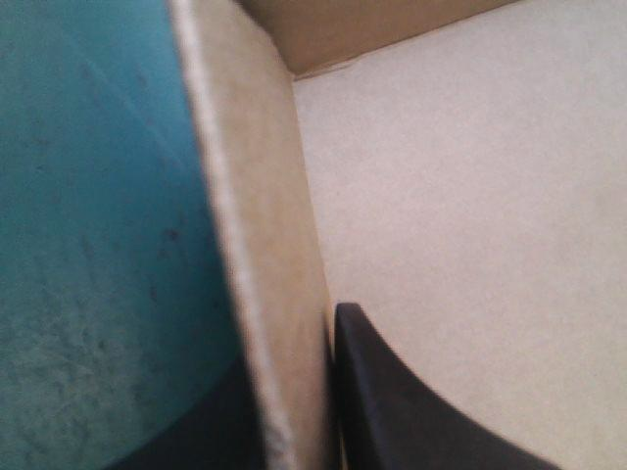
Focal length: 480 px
Operator: What's the camera depth reading for the spot at pixel (92, 149) (centimetres)? Tell me briefly.
Robot: The spot at pixel (92, 149) sits about 15.7 cm away.
Operator: So how far is the spot at pixel (77, 262) from the spot at pixel (103, 317) (centimetres)? Tell me briefly.
Robot: Around 2.0 cm, point to point.
Operator: Would the spot at pixel (72, 439) be more than 30 cm from the camera in this shot? Yes or no?
Robot: No.
Operator: How far do you reckon the spot at pixel (192, 200) is from the spot at pixel (196, 409) (centimetres)? Tell me briefly.
Robot: Estimated: 9.4 cm.
